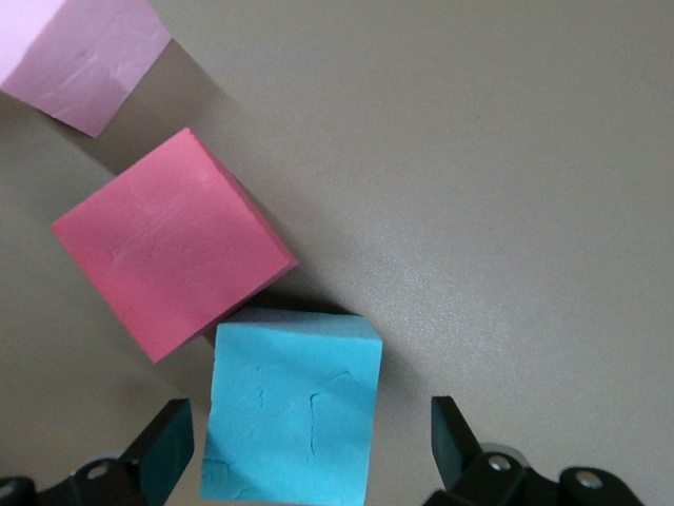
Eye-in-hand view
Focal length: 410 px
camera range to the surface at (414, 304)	20 cm
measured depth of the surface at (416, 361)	20 cm
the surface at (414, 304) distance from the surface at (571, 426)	10 cm
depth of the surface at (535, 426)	20 cm
